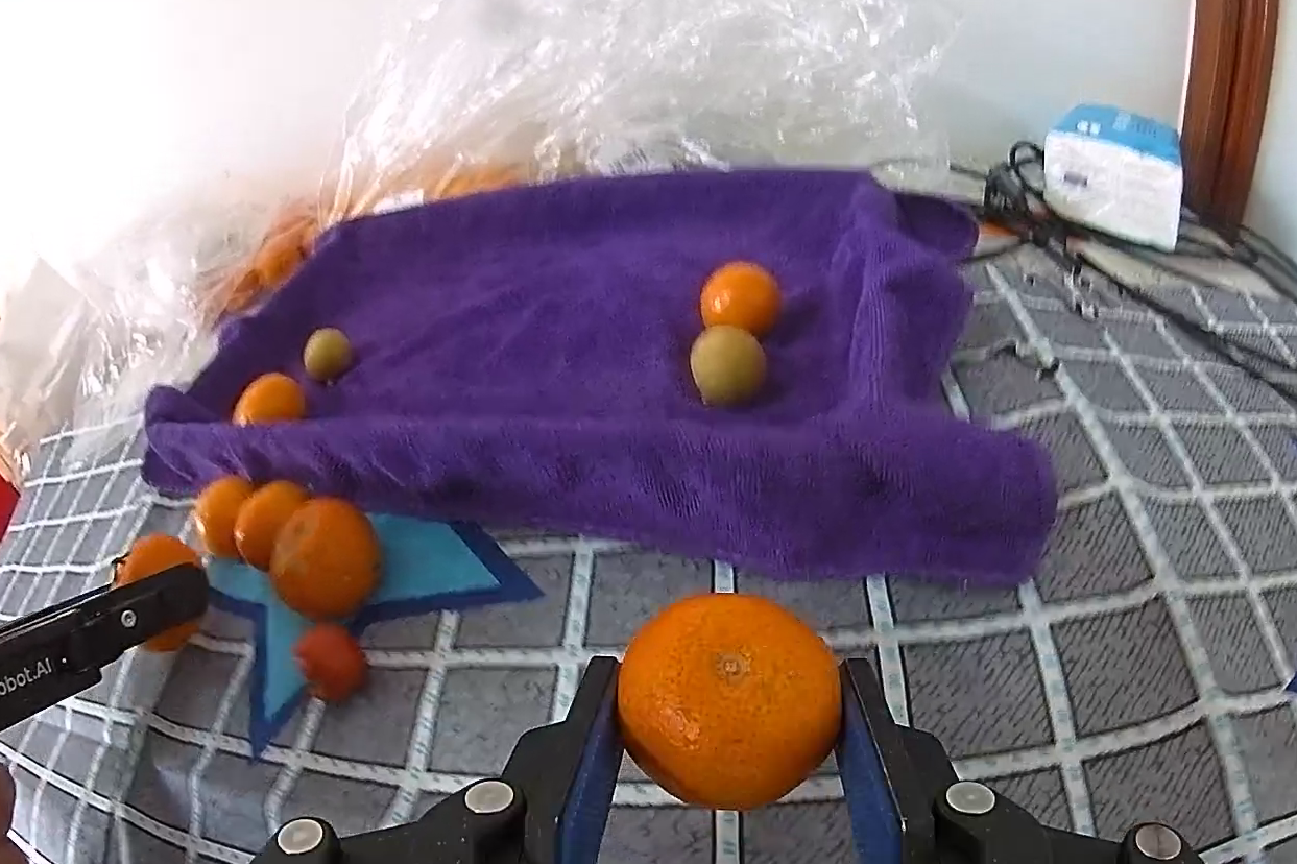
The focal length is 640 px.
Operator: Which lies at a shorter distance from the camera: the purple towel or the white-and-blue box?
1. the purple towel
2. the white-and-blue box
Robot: 1. the purple towel
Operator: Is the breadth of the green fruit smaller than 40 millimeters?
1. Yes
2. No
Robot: 1. Yes
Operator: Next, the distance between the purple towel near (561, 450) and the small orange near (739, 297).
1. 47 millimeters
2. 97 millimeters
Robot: 2. 97 millimeters
